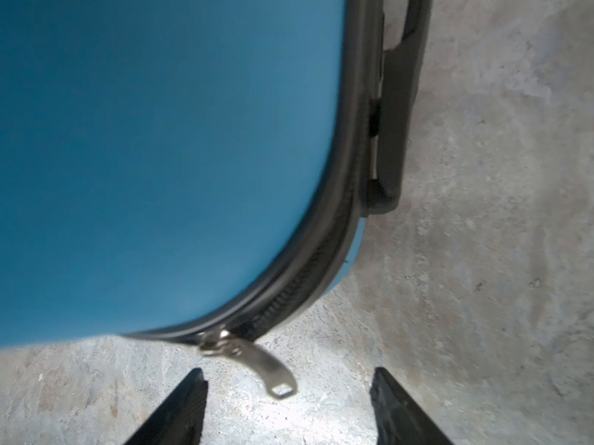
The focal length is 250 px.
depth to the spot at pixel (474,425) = 0.12 m
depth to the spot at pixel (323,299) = 0.16 m
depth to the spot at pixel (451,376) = 0.13 m
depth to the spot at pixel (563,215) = 0.13 m
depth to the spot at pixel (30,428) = 0.25 m
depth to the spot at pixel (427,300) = 0.14 m
